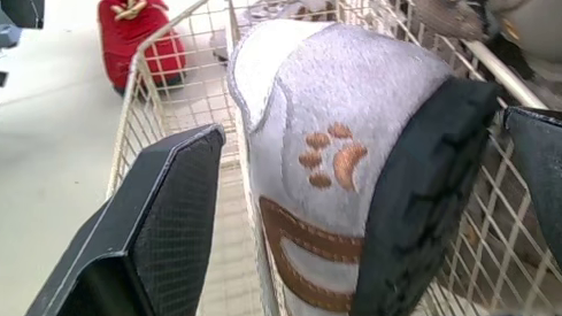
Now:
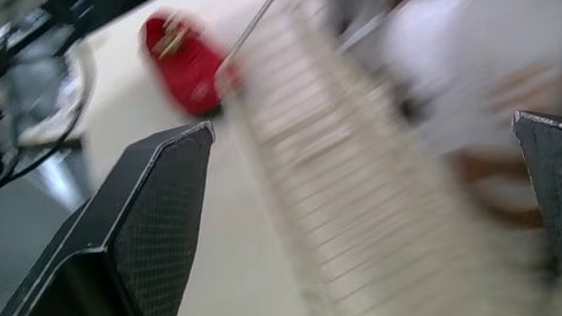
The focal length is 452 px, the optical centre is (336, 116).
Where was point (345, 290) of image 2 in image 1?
hidden
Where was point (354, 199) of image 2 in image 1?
[229, 216]
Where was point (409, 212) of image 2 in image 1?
hidden
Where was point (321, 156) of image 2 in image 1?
hidden
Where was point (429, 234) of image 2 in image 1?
hidden
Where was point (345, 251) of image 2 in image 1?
hidden
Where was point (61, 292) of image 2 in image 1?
on the gripper
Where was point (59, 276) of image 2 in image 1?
on the gripper
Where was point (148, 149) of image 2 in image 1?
on the gripper
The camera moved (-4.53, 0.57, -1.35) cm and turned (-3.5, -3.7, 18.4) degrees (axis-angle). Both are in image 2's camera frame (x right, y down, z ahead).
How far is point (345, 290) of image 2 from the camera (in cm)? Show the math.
Same point in image 1: hidden, so can't triangulate
Estimated depth ≈ 29.0 cm
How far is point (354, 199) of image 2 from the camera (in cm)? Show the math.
Same point in image 1: (229, 216)
Lens distortion: small
Corrected for the turn = (229, 216) rotated by (3.5, 3.7, -18.4) degrees = (292, 210)
Parallax in x = 292 − 354 = -62 px
Pixels from centre = 292 − 336 = -44 px
Depth = (focal length × move right − pixels from centre × move ahead) / parallax = (452 × (-4.53) − (-44) × (-1.35)) / (-62) = (-2047.56 − 59.4) / (-62) = -2106.96 / (-62) = 34.0 cm
